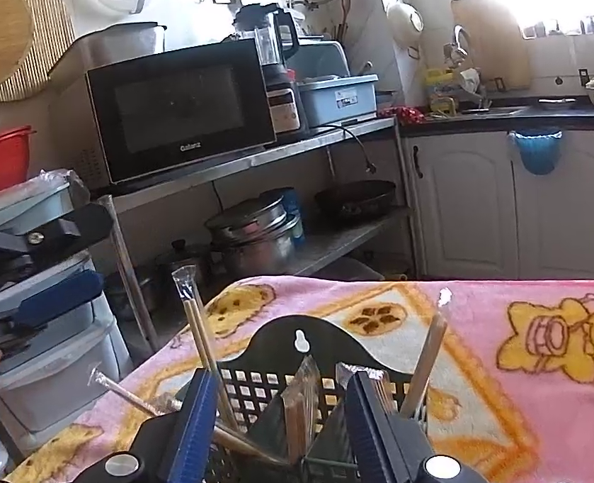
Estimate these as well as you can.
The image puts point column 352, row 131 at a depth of 1.36 meters.
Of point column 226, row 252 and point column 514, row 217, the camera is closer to point column 226, row 252.
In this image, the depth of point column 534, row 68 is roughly 1.66 meters.
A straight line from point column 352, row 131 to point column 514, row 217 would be 0.66 meters long.
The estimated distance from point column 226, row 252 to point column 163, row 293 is 0.23 meters.
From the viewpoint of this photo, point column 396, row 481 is 0.08 meters away.
